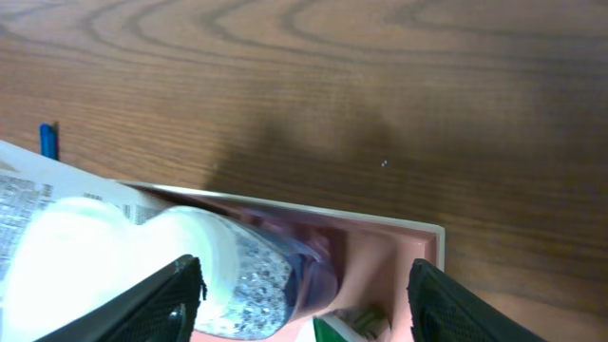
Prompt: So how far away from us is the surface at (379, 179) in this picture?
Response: 222 millimetres

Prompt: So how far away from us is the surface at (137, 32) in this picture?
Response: 353 millimetres

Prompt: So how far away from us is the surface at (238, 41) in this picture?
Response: 300 millimetres

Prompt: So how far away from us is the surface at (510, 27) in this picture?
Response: 223 millimetres

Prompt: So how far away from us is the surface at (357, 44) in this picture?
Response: 259 millimetres

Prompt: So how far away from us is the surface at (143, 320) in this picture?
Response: 65 millimetres

